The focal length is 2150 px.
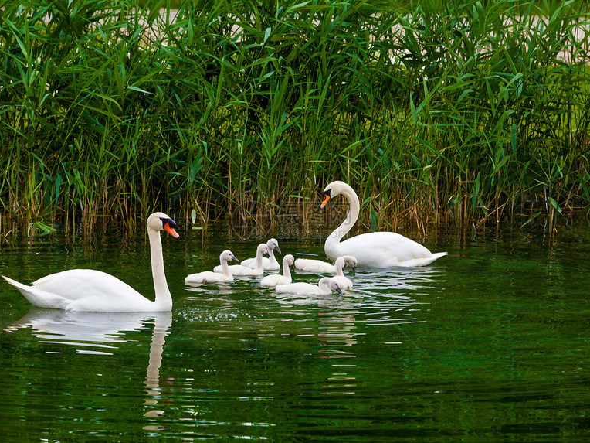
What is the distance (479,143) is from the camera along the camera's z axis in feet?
70.2

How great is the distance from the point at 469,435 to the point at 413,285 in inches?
308

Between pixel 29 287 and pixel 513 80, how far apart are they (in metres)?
7.24

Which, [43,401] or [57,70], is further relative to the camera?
[57,70]

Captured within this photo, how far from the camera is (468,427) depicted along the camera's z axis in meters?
9.96

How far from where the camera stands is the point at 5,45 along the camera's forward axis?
2123 centimetres

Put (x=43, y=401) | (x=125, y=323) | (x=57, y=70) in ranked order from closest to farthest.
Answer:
(x=43, y=401), (x=125, y=323), (x=57, y=70)

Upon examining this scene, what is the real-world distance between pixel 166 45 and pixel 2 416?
46.5ft

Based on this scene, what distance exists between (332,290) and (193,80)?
5.90 meters

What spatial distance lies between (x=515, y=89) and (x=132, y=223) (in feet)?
14.0

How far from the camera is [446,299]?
16.1m

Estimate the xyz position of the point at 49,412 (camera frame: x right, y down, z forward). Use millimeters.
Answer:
(-1184, 921, 10365)

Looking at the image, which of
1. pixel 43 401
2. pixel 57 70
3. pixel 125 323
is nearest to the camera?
pixel 43 401

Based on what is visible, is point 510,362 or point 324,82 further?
point 324,82

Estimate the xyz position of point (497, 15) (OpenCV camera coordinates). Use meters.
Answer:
(2.06, -2.09, 21.78)

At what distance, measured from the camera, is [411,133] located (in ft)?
71.5

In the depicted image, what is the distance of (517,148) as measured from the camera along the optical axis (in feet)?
75.9

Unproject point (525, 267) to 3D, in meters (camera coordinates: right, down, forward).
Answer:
(2.01, 0.40, 18.74)

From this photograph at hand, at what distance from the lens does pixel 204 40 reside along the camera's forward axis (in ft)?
74.0

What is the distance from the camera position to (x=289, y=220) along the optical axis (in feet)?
77.3

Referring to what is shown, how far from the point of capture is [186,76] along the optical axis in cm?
2186

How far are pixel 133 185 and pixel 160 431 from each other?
12.4m

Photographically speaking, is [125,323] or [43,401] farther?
[125,323]
